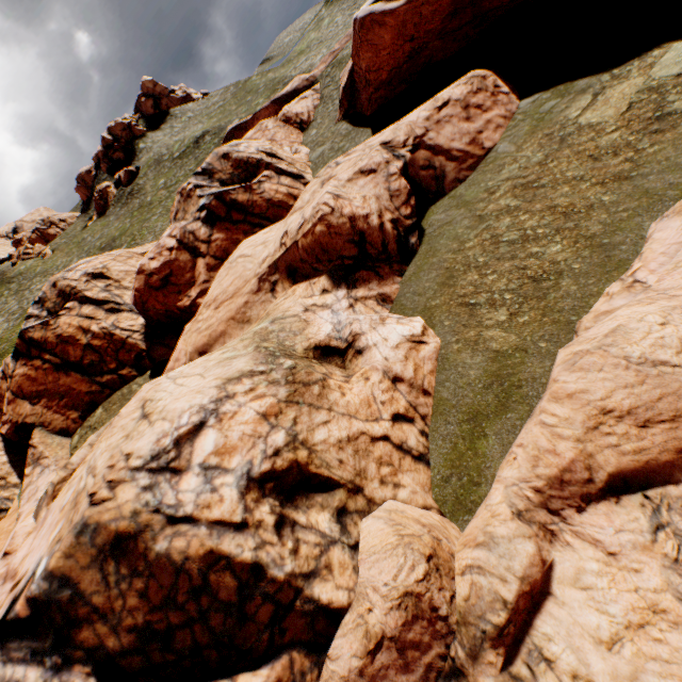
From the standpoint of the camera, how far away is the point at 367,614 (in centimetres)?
652

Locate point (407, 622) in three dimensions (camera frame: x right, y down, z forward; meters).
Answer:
(1.25, 5.28, 6.38)

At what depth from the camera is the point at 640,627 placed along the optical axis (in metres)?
5.33

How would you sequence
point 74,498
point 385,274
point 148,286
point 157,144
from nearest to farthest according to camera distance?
1. point 74,498
2. point 385,274
3. point 148,286
4. point 157,144

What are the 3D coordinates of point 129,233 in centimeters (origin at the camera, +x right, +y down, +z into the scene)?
(-2853, -1445, 4600)

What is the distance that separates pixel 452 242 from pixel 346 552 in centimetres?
1202

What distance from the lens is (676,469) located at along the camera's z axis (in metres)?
6.11

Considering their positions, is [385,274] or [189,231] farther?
[189,231]

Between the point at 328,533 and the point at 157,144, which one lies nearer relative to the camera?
the point at 328,533

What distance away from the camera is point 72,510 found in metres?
7.57

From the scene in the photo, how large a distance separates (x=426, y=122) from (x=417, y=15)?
32.9 feet

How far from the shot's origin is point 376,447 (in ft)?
31.6

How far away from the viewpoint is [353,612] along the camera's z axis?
6.68 metres

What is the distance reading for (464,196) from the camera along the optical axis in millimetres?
15711

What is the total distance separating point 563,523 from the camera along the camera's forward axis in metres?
6.70

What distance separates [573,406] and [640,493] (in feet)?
5.87

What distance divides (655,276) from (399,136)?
12.9 meters

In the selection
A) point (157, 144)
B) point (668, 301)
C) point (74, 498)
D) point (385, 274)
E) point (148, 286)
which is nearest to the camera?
point (668, 301)

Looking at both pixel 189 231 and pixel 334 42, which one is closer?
pixel 189 231

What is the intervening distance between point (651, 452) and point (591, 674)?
3.74 m

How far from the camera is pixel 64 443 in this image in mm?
23609

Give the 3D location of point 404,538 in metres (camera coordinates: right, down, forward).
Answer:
(1.34, 4.17, 7.19)

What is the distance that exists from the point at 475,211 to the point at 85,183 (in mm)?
82642
